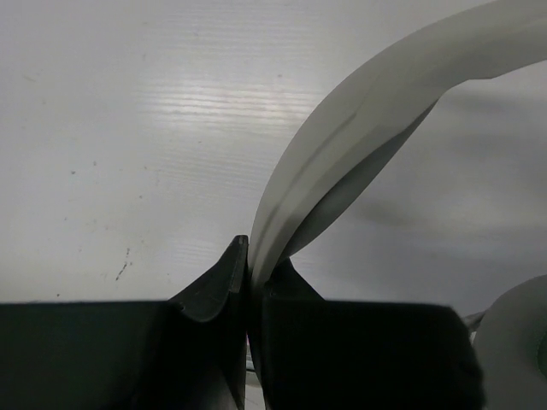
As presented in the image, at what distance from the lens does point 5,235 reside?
1.142 ft

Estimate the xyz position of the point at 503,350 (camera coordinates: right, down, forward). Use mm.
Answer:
(112, 69, 162)

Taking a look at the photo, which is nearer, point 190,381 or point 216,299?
point 190,381

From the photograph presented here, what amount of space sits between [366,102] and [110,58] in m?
0.29

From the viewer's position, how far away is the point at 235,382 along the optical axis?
79mm

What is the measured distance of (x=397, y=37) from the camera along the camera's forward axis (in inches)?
10.28

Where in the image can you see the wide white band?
(359,112)

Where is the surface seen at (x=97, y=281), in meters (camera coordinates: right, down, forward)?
(-0.184, 0.077, 0.348)

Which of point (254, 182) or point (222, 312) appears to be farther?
point (254, 182)

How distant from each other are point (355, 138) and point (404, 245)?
24.9cm

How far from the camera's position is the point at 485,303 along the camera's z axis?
0.30 meters

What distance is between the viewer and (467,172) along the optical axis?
0.911ft

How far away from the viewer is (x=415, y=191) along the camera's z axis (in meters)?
0.29

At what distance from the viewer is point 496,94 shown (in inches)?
10.30

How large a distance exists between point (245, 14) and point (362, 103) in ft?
0.79

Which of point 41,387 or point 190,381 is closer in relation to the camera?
point 41,387

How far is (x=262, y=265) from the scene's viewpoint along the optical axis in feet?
0.31

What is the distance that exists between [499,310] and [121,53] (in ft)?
1.10
